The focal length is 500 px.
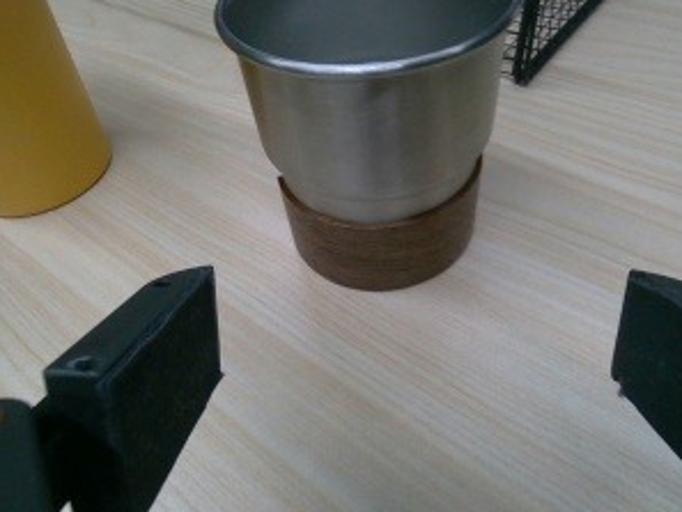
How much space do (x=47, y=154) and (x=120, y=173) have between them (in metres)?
0.03

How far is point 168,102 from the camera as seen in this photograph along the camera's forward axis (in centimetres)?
25.9

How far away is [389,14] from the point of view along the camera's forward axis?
0.15 m

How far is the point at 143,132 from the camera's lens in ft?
0.80

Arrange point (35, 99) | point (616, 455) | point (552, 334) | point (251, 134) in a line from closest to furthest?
point (616, 455)
point (552, 334)
point (35, 99)
point (251, 134)

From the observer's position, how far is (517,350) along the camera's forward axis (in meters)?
0.15

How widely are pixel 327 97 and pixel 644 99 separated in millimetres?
184

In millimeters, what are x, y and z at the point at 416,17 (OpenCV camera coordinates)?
(23, -72, 150)

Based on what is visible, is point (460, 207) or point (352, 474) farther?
point (460, 207)

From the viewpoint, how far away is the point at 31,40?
0.18 meters

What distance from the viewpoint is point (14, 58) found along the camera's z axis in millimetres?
174

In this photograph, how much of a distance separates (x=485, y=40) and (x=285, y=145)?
2.14 inches

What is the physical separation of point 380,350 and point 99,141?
0.16 metres

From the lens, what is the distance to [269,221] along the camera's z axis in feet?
0.64

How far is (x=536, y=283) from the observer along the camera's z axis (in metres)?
0.16

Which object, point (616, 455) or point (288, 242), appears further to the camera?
point (288, 242)

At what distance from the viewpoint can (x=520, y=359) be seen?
14.7 centimetres

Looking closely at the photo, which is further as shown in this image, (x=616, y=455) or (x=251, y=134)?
(x=251, y=134)

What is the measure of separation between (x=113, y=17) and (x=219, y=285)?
250 millimetres

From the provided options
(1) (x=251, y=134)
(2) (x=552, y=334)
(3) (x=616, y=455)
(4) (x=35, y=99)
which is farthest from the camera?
(1) (x=251, y=134)

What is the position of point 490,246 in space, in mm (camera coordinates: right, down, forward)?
(53, -3, 176)

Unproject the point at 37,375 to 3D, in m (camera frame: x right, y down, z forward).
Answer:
(-0.097, 0.038, 0.163)

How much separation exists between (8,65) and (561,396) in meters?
0.21
